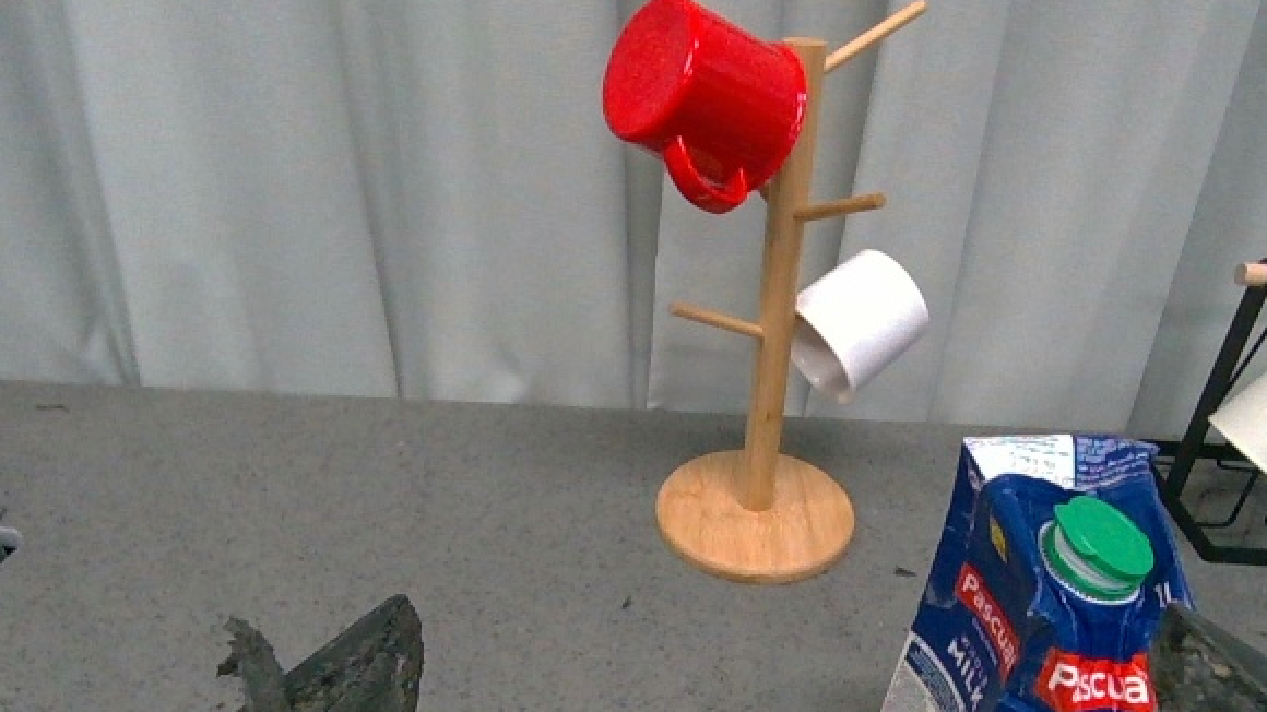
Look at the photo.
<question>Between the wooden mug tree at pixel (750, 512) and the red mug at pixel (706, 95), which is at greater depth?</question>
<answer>the wooden mug tree</answer>
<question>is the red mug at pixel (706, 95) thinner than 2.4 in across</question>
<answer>no</answer>
